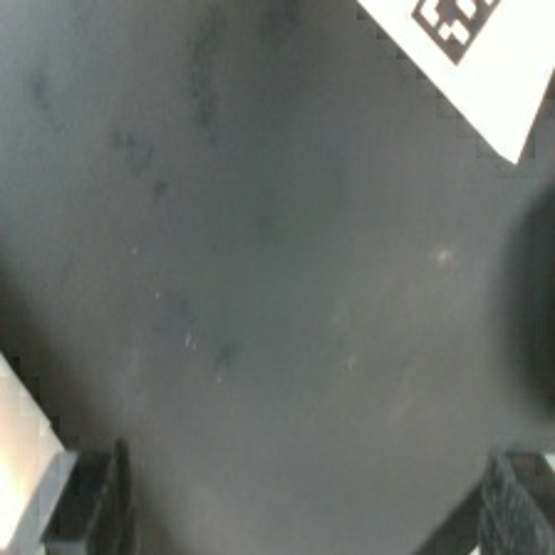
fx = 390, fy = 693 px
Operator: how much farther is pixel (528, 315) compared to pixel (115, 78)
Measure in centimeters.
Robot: 3.5
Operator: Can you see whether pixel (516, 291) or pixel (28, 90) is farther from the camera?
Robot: pixel (516, 291)
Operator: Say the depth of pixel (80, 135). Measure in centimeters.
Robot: 13.5
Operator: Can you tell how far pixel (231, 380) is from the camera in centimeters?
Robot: 15.9
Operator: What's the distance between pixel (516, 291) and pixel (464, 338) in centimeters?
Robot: 2.4
